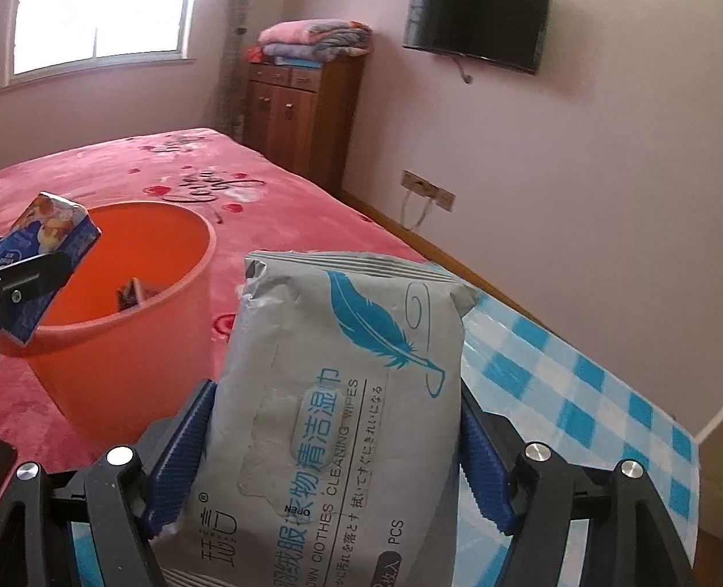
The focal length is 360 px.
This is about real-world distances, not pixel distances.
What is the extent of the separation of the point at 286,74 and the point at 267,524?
233.2 cm

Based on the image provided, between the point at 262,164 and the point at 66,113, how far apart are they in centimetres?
191.1

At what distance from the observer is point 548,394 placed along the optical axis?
388 mm

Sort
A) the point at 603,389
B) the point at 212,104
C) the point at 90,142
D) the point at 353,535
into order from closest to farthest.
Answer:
the point at 353,535
the point at 603,389
the point at 90,142
the point at 212,104

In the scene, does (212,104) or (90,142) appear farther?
(212,104)

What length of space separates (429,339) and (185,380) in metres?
0.235

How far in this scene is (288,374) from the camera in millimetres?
102

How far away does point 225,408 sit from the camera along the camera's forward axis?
0.312ft

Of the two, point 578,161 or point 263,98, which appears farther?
point 263,98

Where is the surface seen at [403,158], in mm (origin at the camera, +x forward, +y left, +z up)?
(1835, -234, 731)

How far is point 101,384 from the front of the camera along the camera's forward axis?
0.632ft

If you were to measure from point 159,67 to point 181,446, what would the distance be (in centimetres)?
285.1

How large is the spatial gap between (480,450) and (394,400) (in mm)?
29

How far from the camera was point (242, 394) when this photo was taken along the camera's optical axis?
9.7 cm

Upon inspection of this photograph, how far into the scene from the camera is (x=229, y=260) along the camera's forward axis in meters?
0.667

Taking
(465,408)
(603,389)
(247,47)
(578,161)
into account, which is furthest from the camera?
(247,47)

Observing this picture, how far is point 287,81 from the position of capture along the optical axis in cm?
189.1

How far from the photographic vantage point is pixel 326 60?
160.2 centimetres

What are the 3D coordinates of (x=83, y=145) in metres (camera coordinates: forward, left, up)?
(1.791, 1.958, 1.065)

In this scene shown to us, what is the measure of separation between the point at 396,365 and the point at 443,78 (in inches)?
70.51

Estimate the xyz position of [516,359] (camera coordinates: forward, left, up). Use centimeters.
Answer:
(42.8, -20.2, -8.5)

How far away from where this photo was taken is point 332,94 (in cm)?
181.0

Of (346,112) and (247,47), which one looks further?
(247,47)
